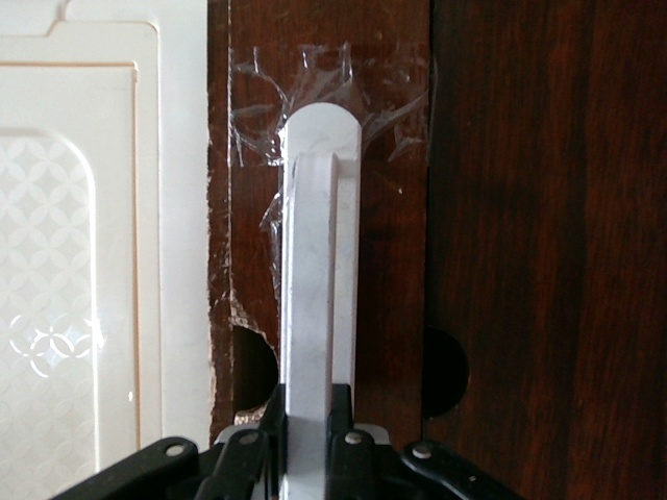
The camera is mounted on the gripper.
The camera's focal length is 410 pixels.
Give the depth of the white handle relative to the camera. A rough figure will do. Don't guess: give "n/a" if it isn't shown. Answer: 13 centimeters
